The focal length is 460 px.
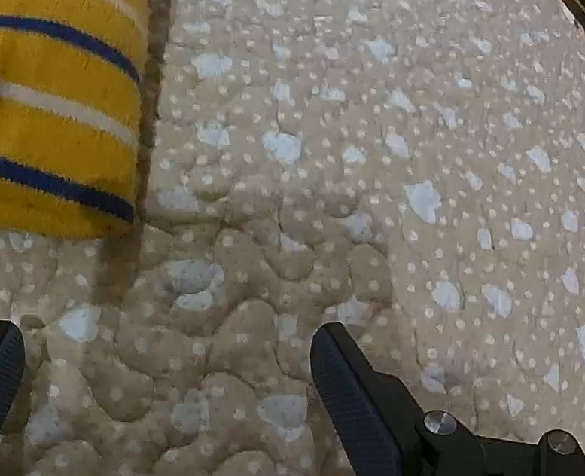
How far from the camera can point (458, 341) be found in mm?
150

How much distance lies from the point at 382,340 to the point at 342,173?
0.205 feet

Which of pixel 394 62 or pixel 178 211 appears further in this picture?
pixel 394 62

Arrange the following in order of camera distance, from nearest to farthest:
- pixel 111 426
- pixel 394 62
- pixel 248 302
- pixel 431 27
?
1. pixel 111 426
2. pixel 248 302
3. pixel 394 62
4. pixel 431 27

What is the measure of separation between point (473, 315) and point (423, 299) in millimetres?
22

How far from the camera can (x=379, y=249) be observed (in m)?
0.158

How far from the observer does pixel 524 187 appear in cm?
19.8

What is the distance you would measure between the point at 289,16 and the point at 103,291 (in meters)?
0.164

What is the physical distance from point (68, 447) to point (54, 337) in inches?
1.23

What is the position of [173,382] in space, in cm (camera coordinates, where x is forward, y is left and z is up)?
(11.7, 3.0, -3.9)

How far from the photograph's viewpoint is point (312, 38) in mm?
209

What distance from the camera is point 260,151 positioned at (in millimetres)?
163

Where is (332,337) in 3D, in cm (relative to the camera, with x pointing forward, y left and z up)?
(11.2, -1.0, -2.4)

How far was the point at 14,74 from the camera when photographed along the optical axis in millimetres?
99

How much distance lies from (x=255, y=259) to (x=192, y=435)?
5.6 centimetres

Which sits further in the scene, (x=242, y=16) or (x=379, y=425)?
(x=242, y=16)

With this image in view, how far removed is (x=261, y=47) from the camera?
0.192 metres

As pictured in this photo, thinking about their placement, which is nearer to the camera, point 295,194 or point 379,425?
point 379,425

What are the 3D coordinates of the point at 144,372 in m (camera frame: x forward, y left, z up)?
(0.116, 0.038, -0.037)

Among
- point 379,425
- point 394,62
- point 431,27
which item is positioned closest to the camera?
point 379,425

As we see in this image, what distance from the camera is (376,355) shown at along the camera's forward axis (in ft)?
0.457

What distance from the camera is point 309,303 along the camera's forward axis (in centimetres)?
14.1

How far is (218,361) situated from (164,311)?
0.068 ft
